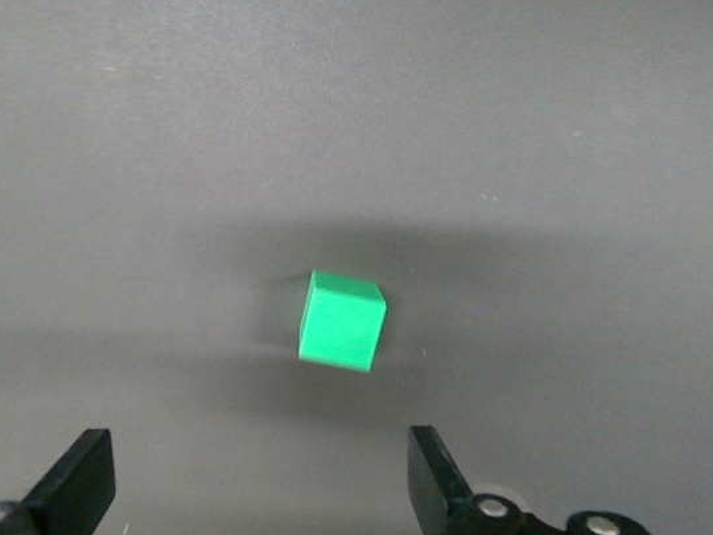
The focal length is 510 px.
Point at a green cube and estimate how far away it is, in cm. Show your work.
Position in the image: (345, 308)
Edges: (303, 313), (379, 330)
Size in pixels = sqrt((379 - 303)**2 + (330 - 313)**2) = 78 px
Actual size ~ 3.7 cm
Depth = focal length * actual size / size in pixels = 510 * 3.7 / 78 = 24.2 cm
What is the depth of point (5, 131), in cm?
25.4
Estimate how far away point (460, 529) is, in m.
0.099
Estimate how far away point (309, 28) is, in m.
0.243
